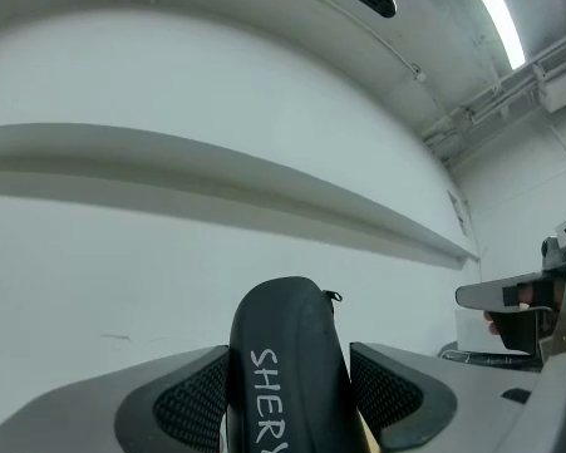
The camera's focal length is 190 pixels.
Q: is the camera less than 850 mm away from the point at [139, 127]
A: Yes
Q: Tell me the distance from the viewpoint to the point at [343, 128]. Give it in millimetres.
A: It's roughly 918 mm from the lens.
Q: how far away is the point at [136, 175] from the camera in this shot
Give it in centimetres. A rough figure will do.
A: About 51 cm.
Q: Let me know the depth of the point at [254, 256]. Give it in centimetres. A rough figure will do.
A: Roughly 59 cm.
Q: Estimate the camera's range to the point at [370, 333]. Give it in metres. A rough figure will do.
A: Approximately 0.67 m.
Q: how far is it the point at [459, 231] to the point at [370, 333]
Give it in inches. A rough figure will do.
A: It's about 65 in.
